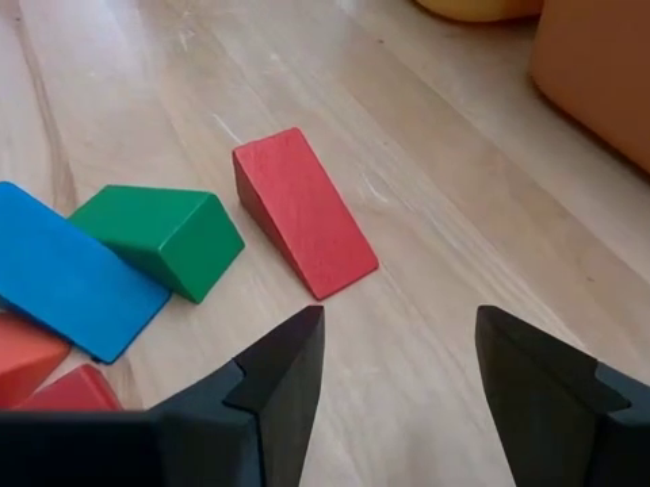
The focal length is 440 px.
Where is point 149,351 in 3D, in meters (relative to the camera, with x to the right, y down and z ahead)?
(-0.055, 0.034, 0.143)

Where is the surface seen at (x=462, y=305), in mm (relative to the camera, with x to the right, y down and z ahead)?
(51, 23, 158)

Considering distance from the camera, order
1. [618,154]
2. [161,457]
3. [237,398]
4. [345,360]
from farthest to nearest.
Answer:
[618,154]
[345,360]
[237,398]
[161,457]

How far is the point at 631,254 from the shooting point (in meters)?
0.177

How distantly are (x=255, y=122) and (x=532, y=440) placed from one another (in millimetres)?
186

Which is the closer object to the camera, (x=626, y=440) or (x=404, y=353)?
(x=626, y=440)

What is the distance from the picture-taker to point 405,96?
0.241 meters

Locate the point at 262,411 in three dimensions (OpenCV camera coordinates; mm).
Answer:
(-9, 23, 62)

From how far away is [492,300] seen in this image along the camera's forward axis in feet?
0.524

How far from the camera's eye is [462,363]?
0.472 feet

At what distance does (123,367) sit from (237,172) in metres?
0.078

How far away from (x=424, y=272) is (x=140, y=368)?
0.102m

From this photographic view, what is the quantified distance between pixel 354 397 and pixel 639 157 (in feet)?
0.603

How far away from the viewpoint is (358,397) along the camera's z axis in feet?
0.445

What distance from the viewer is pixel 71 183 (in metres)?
0.188

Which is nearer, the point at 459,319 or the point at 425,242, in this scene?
the point at 459,319

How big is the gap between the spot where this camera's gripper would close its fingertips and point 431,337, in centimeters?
4.7

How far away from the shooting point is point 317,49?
267 mm

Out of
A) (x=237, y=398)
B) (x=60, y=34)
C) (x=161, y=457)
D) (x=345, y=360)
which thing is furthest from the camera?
(x=60, y=34)

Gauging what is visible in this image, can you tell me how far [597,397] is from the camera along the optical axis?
0.059 meters

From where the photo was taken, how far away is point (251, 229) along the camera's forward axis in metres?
0.177

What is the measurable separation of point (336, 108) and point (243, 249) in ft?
0.332

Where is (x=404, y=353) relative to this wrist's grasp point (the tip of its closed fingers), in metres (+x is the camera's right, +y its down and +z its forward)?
(0.007, 0.018, 0.038)

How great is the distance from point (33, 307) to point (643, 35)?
0.248m

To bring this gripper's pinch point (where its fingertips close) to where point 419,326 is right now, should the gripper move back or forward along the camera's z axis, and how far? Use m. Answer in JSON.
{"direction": "forward", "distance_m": 0.044}

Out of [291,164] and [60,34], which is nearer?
[291,164]

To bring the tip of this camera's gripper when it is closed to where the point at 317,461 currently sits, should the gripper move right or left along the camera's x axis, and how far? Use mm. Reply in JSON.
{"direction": "left", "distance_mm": 21}
